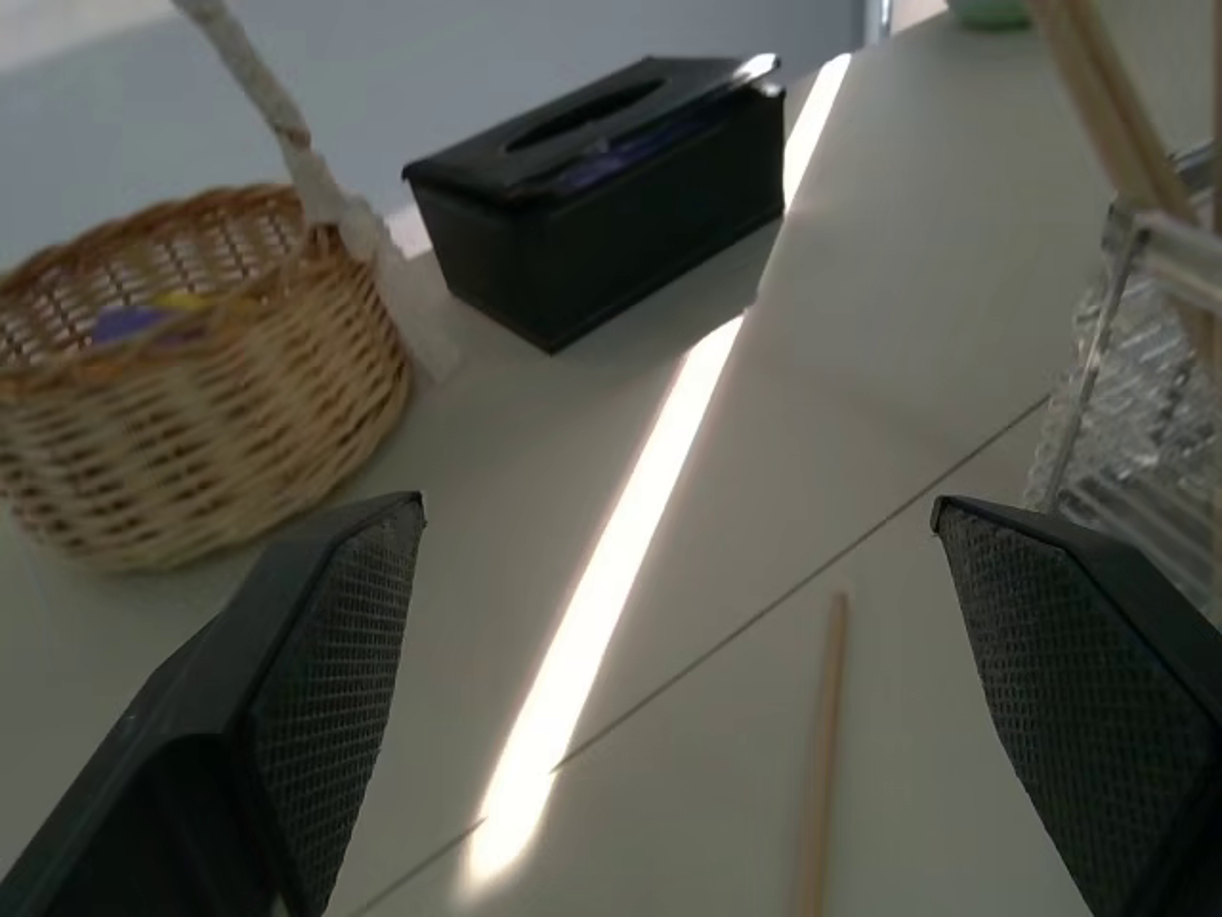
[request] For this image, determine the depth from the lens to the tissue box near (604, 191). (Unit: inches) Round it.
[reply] Around 16in.
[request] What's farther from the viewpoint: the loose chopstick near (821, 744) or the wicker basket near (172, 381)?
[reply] The wicker basket.
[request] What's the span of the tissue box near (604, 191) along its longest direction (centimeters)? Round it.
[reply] Around 23cm.
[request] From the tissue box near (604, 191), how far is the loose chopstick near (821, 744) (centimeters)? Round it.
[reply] Around 30cm.
